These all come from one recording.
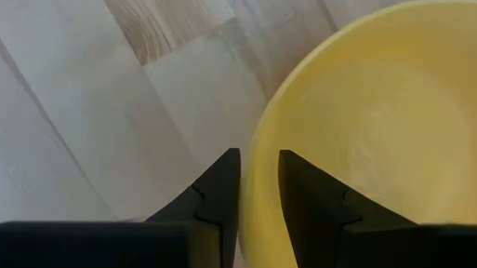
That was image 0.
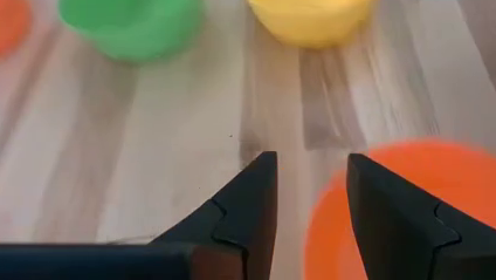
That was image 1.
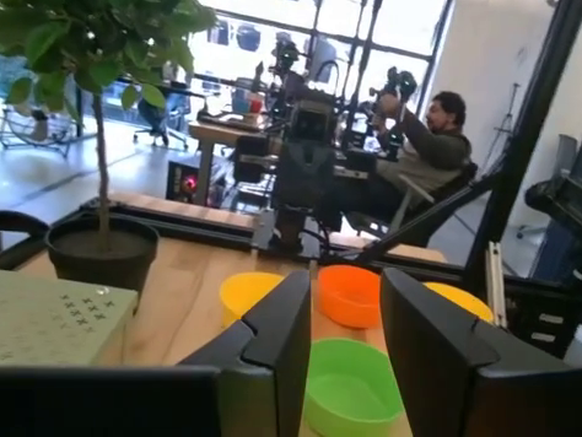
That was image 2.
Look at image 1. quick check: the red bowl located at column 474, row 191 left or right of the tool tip Right
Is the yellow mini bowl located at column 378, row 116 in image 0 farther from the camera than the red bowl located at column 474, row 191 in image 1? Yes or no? No
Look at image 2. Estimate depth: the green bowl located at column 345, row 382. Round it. Roughly 18 inches
